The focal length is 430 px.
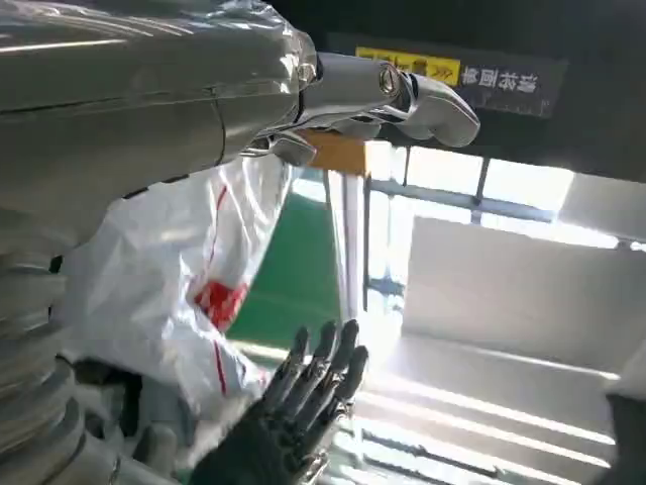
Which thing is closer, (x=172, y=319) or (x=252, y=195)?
(x=172, y=319)

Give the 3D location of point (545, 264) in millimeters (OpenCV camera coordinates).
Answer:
(1801, 175, 3321)

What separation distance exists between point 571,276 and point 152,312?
3691 millimetres

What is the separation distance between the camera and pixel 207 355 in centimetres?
31.8

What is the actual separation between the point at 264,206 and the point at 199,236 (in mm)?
99

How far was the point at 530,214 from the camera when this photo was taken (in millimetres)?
3157

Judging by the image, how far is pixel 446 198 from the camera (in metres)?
3.375

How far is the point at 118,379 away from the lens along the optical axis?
1.068 ft

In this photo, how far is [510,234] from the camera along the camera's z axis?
3290 mm

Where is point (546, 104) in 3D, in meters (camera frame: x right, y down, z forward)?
(0.198, -0.123, 0.364)

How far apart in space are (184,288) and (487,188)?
10.566 ft

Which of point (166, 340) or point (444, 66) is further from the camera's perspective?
point (444, 66)

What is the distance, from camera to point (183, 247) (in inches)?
11.93

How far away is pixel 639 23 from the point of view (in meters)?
0.305

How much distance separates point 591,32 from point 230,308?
1.234 feet

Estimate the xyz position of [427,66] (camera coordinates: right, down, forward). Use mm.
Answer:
(95, -160, 383)

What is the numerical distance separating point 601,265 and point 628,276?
8.92 inches

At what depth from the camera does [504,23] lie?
0.341 metres

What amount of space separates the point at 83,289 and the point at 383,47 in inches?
12.11

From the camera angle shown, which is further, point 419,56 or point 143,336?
point 419,56

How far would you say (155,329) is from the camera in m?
0.286
